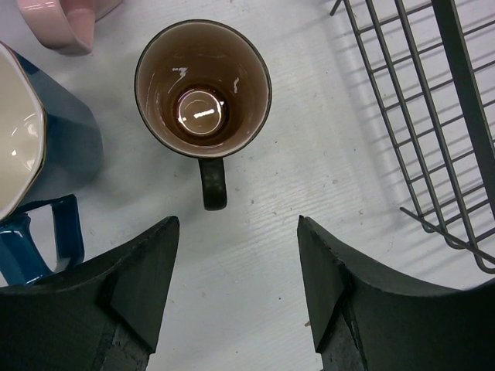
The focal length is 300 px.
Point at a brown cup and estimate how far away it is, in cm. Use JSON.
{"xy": [203, 85], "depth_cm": 21.5}
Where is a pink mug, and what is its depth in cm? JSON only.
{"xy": [60, 23], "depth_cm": 12.2}
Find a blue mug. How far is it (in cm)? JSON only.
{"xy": [50, 137], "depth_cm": 11.3}
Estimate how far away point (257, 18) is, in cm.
22.8
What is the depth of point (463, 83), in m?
0.140
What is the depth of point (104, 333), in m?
0.077
